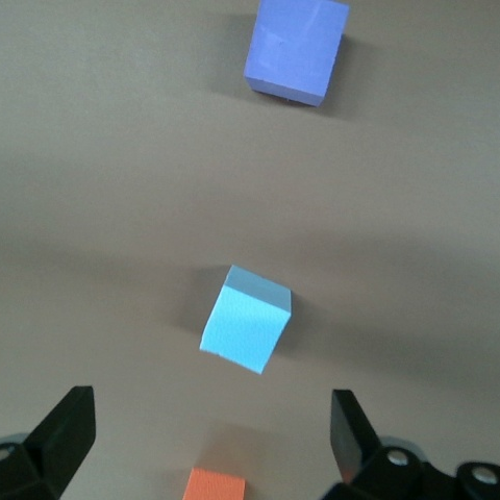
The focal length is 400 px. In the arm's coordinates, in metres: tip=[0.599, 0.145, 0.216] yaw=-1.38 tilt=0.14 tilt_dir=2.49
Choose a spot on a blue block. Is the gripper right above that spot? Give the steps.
Blue block: pixel (251, 313)
Spot straight below the gripper: (253, 265)
Error right in the picture: about 0.002 m
Error up in the picture: about -0.024 m
Picture right, in the arm's axes = (cos(yaw), sin(yaw)) = (cos(-1.38), sin(-1.38)) = (0.190, -0.982)
Picture up, in the arm's axes = (-sin(yaw), cos(yaw)) = (0.982, 0.190)
Move = error right * picture right + error up * picture up = 0.002 * (0.190, -0.982) + (-0.024) * (0.982, 0.190) = (-0.023, -0.007) m
Target = tip + move = (0.599, 0.145) + (-0.023, -0.007) = (0.576, 0.138) m
Length of the move = sqrt((-0.023)^2 + (-0.007)^2) = 0.024 m
Lined up (within 0.02 m)? 0.024 >= 0.02, so no
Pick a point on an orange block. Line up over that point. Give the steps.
Orange block: pixel (206, 484)
Spot straight below the gripper: (253, 265)
Error right in the picture: about -0.052 m
Error up in the picture: about -0.236 m
Picture right, in the arm's axes = (cos(yaw), sin(yaw)) = (cos(-1.38), sin(-1.38)) = (0.190, -0.982)
Picture up, in the arm's axes = (-sin(yaw), cos(yaw)) = (0.982, 0.190)
Move = error right * picture right + error up * picture up = -0.052 * (0.190, -0.982) + (-0.236) * (0.982, 0.190) = (-0.242, 0.006) m
Target = tip + move = (0.599, 0.145) + (-0.242, 0.006) = (0.357, 0.151) m
Length of the move = sqrt((-0.242)^2 + 0.006^2) = 0.242 m
Lined up before the move (within 0.02 m)? 0.242 >= 0.02, so no
